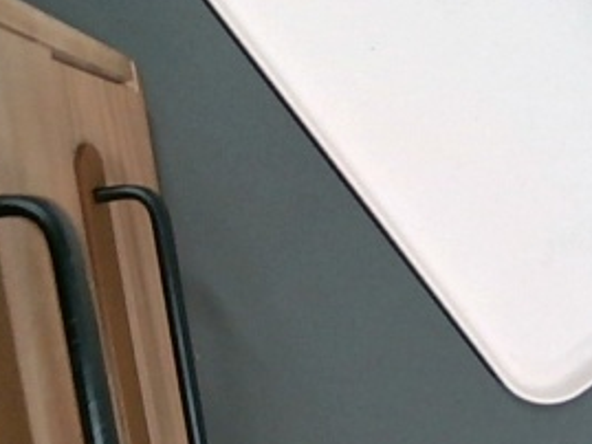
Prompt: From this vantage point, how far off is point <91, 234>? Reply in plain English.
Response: From the lens, point <91, 234> is about 0.394 m away.

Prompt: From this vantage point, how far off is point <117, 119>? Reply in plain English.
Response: From the lens, point <117, 119> is about 0.471 m away.

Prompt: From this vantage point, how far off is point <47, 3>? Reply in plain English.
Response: From the lens, point <47, 3> is about 0.539 m away.

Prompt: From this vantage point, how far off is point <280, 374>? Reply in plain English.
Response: From the lens, point <280, 374> is about 0.538 m away.

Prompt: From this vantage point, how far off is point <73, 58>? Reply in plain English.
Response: From the lens, point <73, 58> is about 0.422 m away.

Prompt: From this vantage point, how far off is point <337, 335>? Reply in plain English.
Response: From the lens, point <337, 335> is about 0.533 m away.

